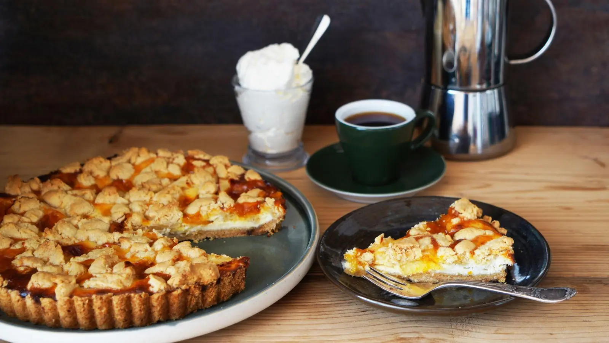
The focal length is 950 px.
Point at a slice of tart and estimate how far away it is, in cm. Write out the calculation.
Position in the image: (441, 249)
Edges: (343, 262), (513, 241)
Size in pixels = √((513 - 343)² + (262 - 241)²) = 171 px
Actual size ≈ 13.6 cm
Distance from the camera = focal length · actual size / size in pixels = 950 · 13.6 / 171 = 75.6 cm
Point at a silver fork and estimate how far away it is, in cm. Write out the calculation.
Position in the image: (491, 287)
Edges: (364, 276), (574, 294)
Size in pixels = √((574 - 364)² + (294 - 276)²) = 211 px
Actual size ≈ 16.0 cm
Distance from the camera = focal length · actual size / size in pixels = 950 · 16.0 / 211 = 72.0 cm
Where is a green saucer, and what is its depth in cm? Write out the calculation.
Position in the image: (350, 190)
Edges: (307, 174), (443, 174)
Size in pixels = 443 - 307 = 136 px
Actual size ≈ 13.3 cm
Distance from the camera = focal length · actual size / size in pixels = 950 · 13.3 / 136 = 92.9 cm
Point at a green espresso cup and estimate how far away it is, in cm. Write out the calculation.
Position in the image: (380, 141)
Edges: (346, 155), (432, 113)
Size in pixels = √((432 - 346)² + (155 - 113)²) = 96 px
Actual size ≈ 9.1 cm
Distance from the camera = focal length · actual size / size in pixels = 950 · 9.1 / 96 = 90.1 cm
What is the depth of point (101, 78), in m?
1.076
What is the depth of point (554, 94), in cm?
107.0
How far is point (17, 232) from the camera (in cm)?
76.7
